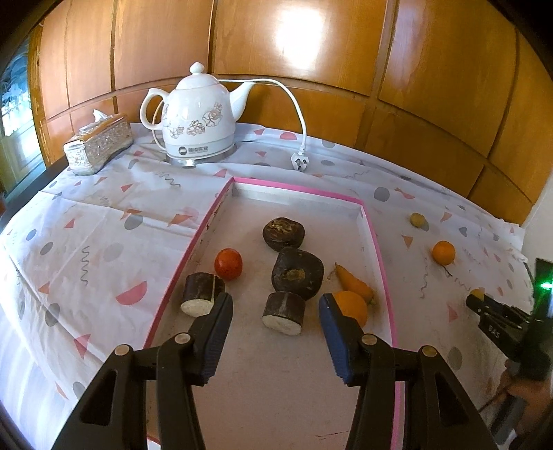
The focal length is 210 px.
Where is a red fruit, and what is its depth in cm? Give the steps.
Location: (227, 263)
Opposite edges: (228, 248), (228, 281)
Apparent size = 281 − 248 = 33 px
Real size ≈ 3.0 cm
Depth = focal length × real size ÷ apparent size = 210 × 3.0 ÷ 33 = 19.1 cm
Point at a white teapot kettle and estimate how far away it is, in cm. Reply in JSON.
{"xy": [198, 117], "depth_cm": 29.8}
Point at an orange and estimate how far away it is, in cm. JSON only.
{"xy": [351, 306], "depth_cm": 15.2}
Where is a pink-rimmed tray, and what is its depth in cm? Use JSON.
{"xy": [351, 245], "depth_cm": 24.5}
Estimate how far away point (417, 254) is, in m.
0.26
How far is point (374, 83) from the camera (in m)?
0.33
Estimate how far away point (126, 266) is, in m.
0.19
